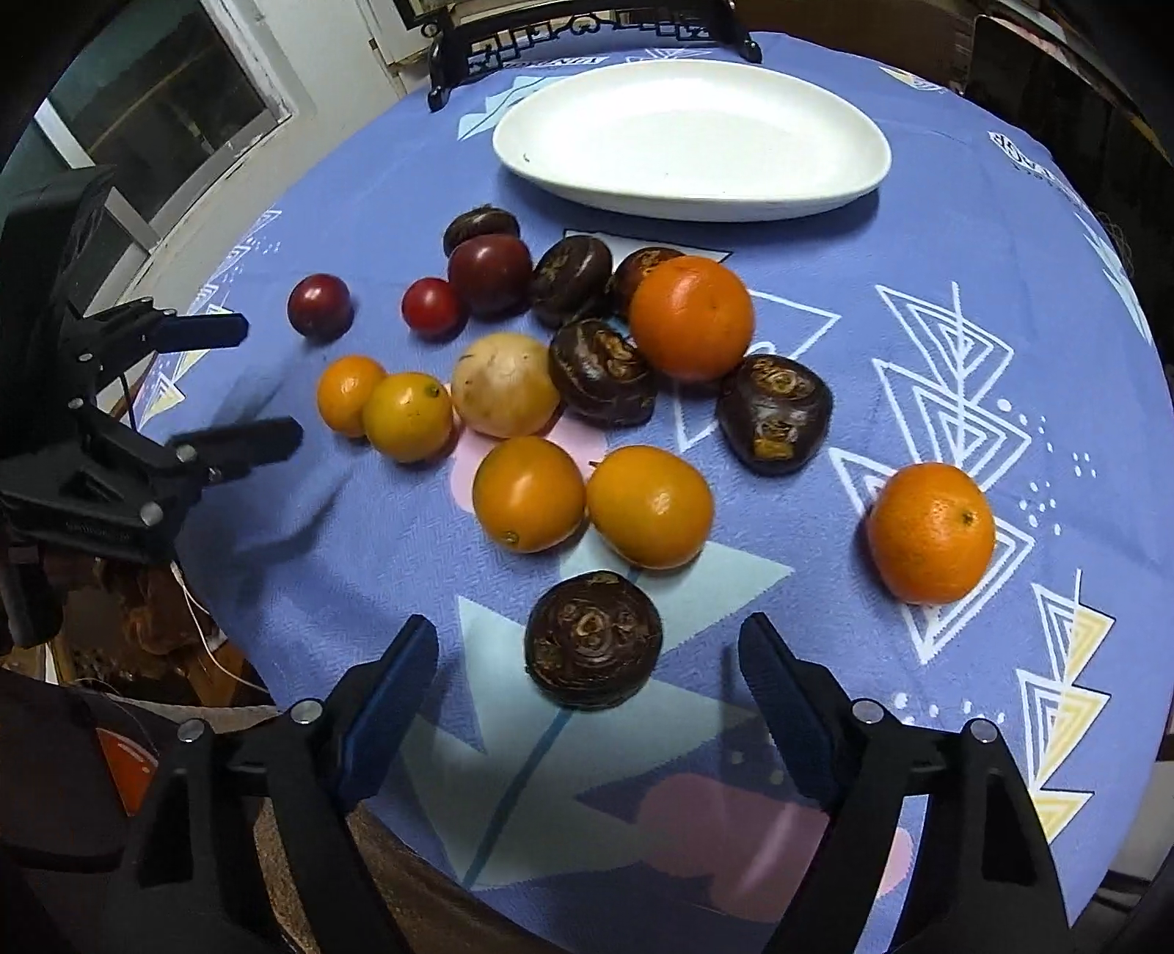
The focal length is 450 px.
Does the dark brown fruit located at (593, 637) stretch wider than 0.7 inches? -> yep
Tell me the distance from the camera to the lone orange located at (930, 531). -> 4.1 inches
Work out which of the dark brown fruit located at (593, 637) and the empty white plate located at (690, 144) is closer to the camera. -> the dark brown fruit
How far is the empty white plate located at (690, 144) from the lone orange located at (930, 531)? -> 10.7 inches
